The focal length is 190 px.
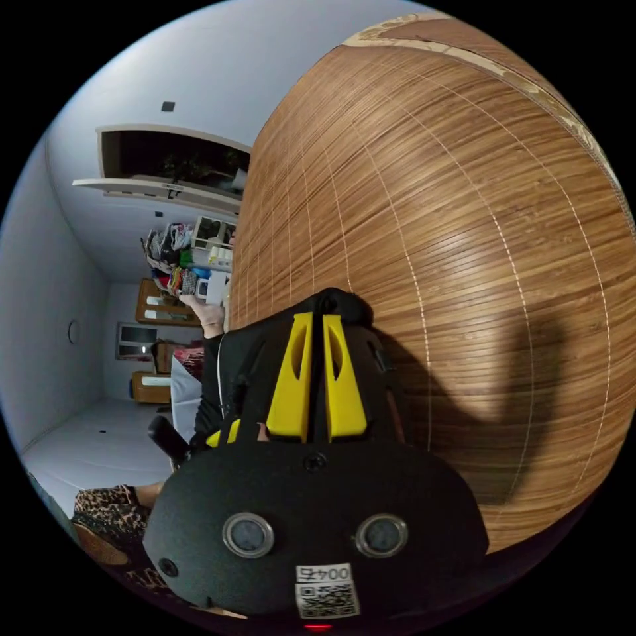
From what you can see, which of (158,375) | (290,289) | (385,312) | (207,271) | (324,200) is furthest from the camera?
(158,375)

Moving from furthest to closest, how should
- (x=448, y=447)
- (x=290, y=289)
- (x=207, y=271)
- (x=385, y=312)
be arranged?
(x=207, y=271), (x=290, y=289), (x=385, y=312), (x=448, y=447)

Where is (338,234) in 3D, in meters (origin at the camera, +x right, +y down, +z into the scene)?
(0.019, -0.105, 0.205)

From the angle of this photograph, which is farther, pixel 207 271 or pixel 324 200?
pixel 207 271

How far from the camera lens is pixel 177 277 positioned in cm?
213.9

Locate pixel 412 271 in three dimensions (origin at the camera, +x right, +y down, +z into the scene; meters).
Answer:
(0.072, -0.042, 0.135)

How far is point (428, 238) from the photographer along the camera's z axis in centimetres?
12.2

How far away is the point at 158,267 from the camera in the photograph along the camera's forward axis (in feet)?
7.19

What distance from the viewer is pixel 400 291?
0.471 feet

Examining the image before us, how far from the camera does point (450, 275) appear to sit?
0.11 m

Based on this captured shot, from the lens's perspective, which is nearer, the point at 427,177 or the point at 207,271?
the point at 427,177

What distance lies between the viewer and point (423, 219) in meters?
0.12

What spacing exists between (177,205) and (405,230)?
2.86 metres

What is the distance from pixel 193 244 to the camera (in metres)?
2.02

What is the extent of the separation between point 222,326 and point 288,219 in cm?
69.3

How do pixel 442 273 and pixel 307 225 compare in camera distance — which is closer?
pixel 442 273

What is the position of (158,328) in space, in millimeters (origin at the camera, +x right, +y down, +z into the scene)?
(-4203, 118, 3739)

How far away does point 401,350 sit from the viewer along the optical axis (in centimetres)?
14.1

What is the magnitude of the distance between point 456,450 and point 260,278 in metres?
0.42

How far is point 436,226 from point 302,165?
1.034 feet

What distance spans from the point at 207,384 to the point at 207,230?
228.4cm

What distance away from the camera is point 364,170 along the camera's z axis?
171 millimetres

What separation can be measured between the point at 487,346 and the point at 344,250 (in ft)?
0.54
